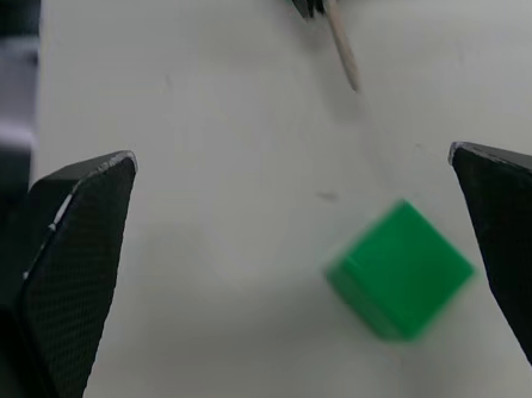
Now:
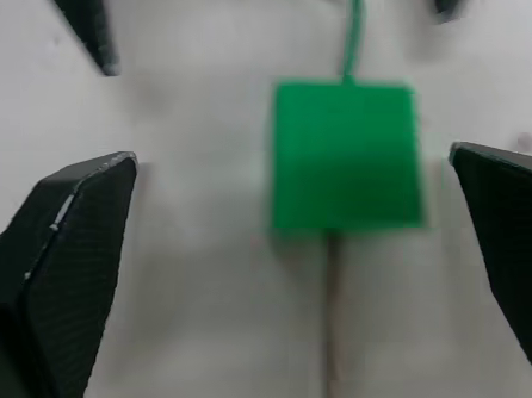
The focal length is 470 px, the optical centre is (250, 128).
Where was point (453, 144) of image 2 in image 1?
on the gripper
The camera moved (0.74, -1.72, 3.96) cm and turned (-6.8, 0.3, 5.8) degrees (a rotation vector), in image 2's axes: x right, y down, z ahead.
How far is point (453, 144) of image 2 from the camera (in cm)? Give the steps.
Same point in image 1: it moves with the camera, so can't triangulate
Depth by eye ≈ 10.8 cm
